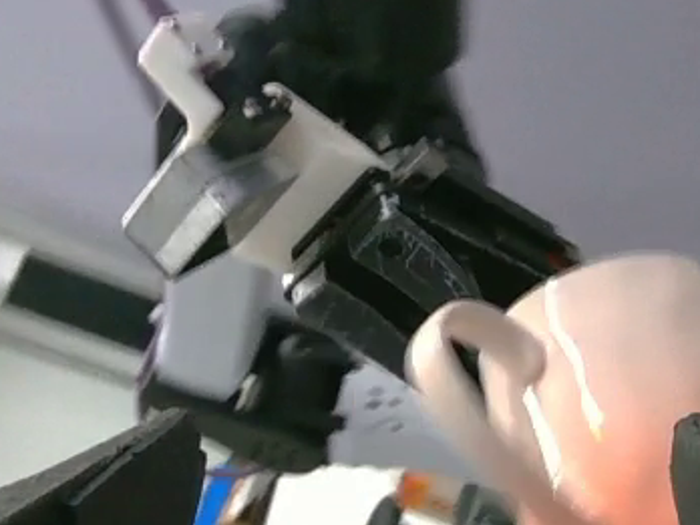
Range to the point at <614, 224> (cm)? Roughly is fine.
Depth: 76 cm.
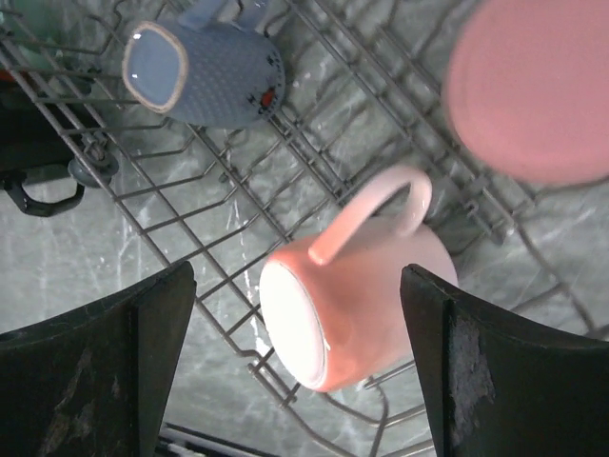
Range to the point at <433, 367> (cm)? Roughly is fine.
Depth: 11 cm.
